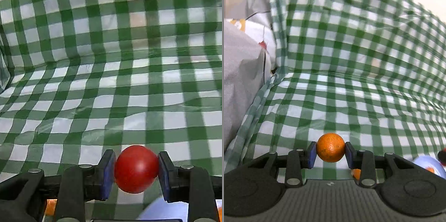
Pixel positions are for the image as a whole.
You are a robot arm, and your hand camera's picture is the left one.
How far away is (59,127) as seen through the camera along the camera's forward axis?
38.9 cm

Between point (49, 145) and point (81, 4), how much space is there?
0.302 meters

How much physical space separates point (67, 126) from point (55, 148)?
0.160 ft

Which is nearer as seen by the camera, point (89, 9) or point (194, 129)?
point (194, 129)

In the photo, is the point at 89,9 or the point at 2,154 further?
the point at 89,9

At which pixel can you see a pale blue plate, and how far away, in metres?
(164, 209), 0.230 metres

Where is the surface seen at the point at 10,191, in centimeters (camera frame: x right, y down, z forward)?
(-3.8, 3.0, 7.8)

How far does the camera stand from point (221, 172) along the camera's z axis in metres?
0.264

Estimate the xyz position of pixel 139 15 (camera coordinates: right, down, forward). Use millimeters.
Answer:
(58, -201, 460)

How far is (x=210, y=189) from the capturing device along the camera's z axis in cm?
7.5

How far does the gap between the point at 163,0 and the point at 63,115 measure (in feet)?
1.000

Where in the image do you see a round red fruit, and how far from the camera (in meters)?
(136, 168), 0.132 meters

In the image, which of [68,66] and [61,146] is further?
[68,66]

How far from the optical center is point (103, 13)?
469 mm

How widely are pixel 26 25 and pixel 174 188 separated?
0.521 m

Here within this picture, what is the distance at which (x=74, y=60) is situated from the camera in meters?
0.531

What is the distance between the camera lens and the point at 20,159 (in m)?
0.351

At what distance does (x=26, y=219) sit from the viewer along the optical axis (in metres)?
0.058

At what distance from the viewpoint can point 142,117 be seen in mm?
361
